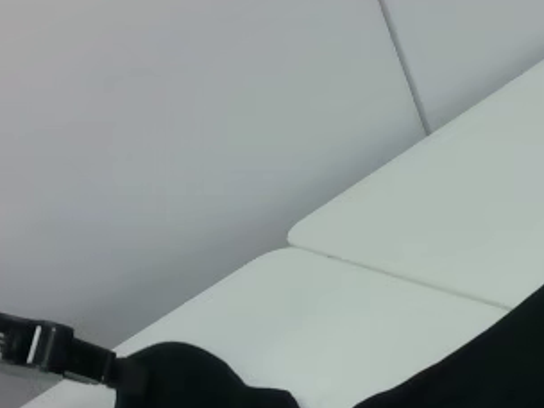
[request] Distance of the surface at column 530, row 235 relative to the surface at column 280, row 195, in centimetres?
[reply] 25.7 centimeters.
[request] Of the two, the surface at column 530, row 235 and the surface at column 280, row 195, which is closest to the camera?
[reply] The surface at column 530, row 235.
[request] What distance is there between the surface at column 47, row 301 and the surface at column 199, row 358, in centimetres?
[reply] 19.3 centimeters.
[request] Between the surface at column 199, row 358 and the surface at column 532, row 346, what's closest to the camera?
[reply] The surface at column 532, row 346.
[request] I want to know how far the surface at column 491, row 299 is from the camera. Give it in centimetres.
[reply] 63.9 centimeters.
